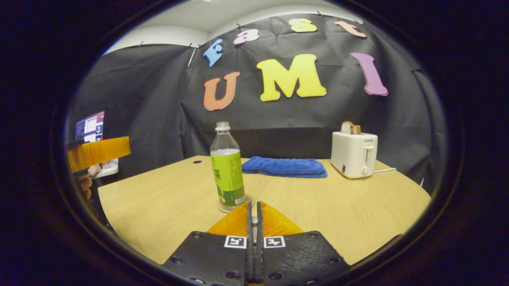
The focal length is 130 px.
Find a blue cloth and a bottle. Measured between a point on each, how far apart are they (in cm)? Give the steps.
Blue cloth: at (299, 168), depth ≈ 45.1 cm
Bottle: at (225, 149), depth ≈ 22.4 cm
Difference across the image ≈ 23.4 cm
Depth difference = 45.1 - 22.4 = 22.7 cm
Total distance = sqrt(difference across the image^2 + depth difference^2) = sqrt(23.4^2 + 22.7^2) = 32.6 cm
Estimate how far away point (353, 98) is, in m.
0.42
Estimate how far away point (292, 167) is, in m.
0.47
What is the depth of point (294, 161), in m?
0.54
